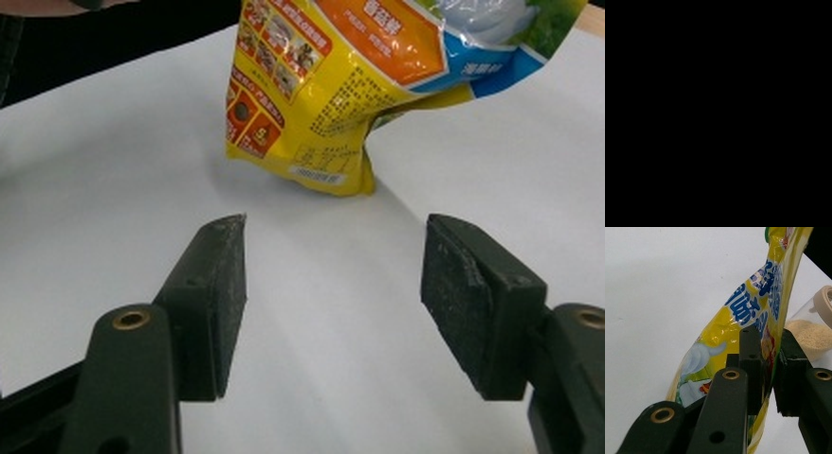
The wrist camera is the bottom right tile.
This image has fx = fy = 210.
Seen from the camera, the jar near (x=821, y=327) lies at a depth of 10.2 in.
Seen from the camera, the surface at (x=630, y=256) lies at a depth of 11.0 in.
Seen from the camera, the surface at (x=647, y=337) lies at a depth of 8.9 in.
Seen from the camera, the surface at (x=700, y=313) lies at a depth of 10.8 in.
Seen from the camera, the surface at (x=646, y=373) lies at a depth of 8.1 in.
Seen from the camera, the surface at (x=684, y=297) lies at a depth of 11.0 in.
